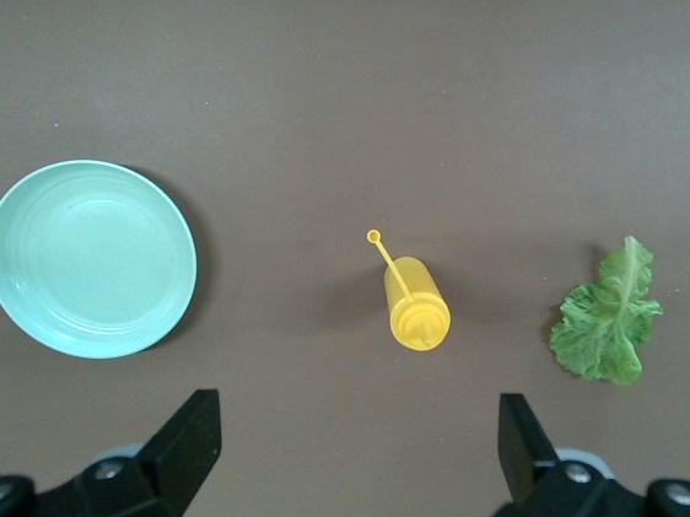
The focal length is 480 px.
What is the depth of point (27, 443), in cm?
51.1
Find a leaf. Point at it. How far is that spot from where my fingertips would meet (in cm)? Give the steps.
Where the fingertips would meet: at (364, 403), depth ~ 16.4 cm
Leaf: at (609, 321), depth ~ 50.9 cm
Forward = object depth - fingertip depth = 50.9 - 16.4 = 34.5 cm
Right of the fingertips ~ 24.1 cm
Down from the fingertips ~ 3.8 cm
Distance = sqrt(forward**2 + right**2 + down**2) = sqrt(34.5**2 + 24.1**2 + 3.8**2) = 42.3 cm
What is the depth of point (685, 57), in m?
0.494
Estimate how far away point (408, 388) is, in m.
0.529
